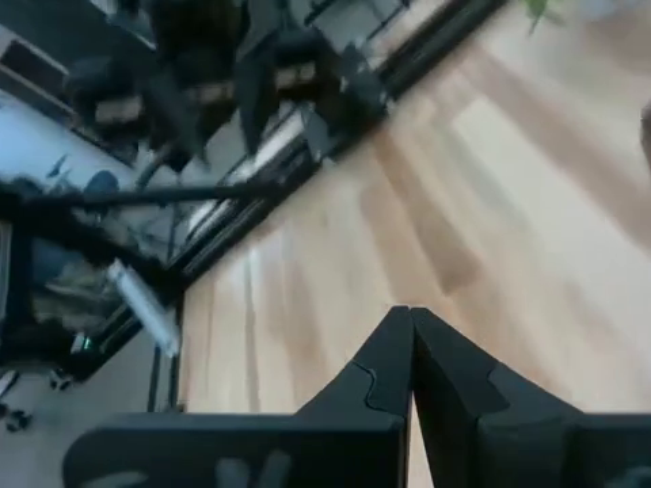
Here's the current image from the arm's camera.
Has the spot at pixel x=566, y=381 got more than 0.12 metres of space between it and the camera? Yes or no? yes
